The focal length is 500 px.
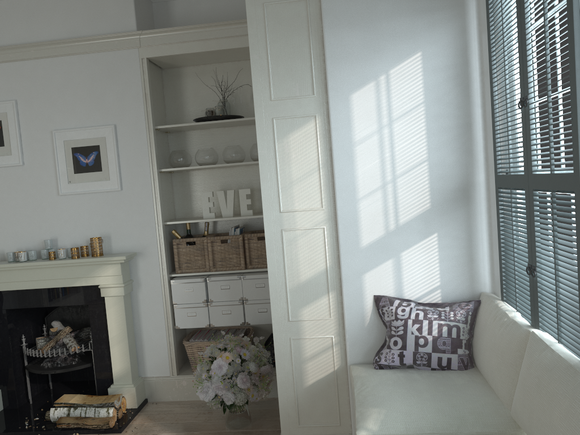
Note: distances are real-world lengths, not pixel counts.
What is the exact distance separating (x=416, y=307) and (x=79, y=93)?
2.92 m

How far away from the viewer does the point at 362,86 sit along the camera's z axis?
8.62ft

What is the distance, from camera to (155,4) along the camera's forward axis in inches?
162

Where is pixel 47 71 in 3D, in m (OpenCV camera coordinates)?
(-1.84, -1.11, 3.82)

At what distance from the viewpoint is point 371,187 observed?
2.66 meters

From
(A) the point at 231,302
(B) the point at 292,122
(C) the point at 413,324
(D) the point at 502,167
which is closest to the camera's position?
(D) the point at 502,167

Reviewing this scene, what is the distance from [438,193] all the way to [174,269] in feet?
7.58

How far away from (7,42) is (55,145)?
2.84 ft

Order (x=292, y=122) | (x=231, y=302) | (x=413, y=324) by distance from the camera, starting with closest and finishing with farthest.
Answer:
(x=413, y=324) → (x=292, y=122) → (x=231, y=302)

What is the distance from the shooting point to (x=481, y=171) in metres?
2.60

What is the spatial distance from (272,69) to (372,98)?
556mm

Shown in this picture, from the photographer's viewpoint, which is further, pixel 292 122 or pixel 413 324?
pixel 292 122

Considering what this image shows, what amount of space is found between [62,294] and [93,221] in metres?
0.60

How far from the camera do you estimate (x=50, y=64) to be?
150 inches

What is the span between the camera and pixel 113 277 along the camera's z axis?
3721mm

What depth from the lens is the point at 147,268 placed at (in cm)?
386

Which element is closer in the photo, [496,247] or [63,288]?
[496,247]

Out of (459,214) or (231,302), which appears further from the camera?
(231,302)

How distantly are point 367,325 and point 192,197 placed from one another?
2047mm

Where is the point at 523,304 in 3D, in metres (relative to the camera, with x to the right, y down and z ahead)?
(1.01, 0.38, 2.18)

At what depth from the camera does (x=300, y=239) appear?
108 inches

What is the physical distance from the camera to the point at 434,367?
247 centimetres

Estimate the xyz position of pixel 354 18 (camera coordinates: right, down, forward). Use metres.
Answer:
(0.34, -1.03, 2.60)
